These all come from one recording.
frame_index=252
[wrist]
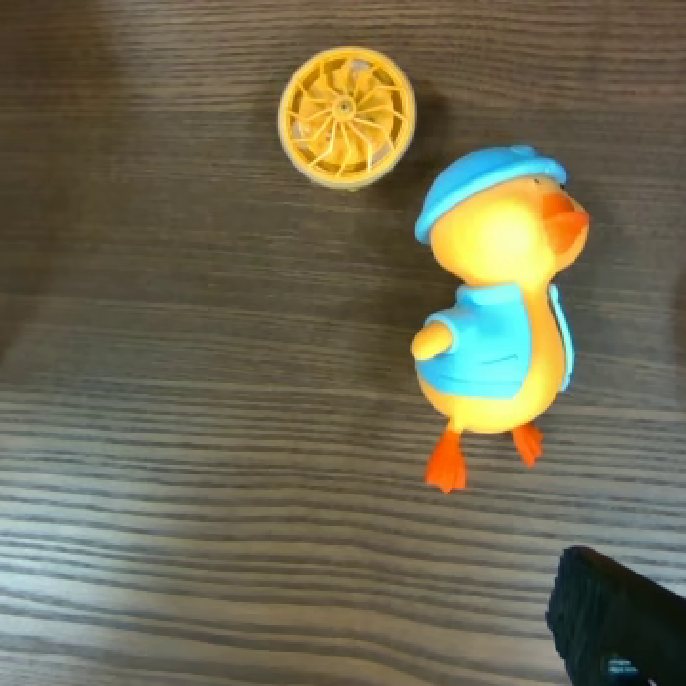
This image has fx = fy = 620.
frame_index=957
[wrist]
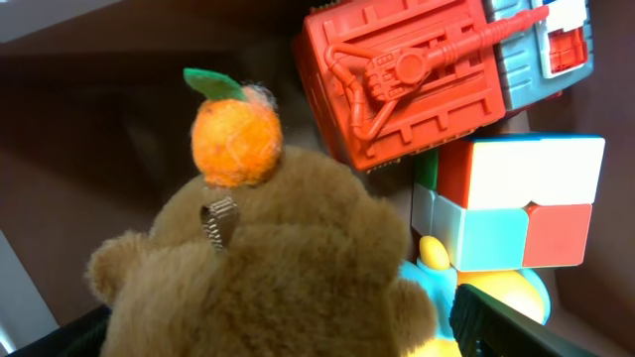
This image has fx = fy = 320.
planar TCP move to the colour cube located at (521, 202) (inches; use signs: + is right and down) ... [+3.0, -0.5]
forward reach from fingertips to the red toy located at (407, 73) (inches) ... 0.9
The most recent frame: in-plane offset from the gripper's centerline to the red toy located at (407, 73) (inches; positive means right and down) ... [+1.0, -2.4]
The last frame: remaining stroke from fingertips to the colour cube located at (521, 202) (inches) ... 1.3
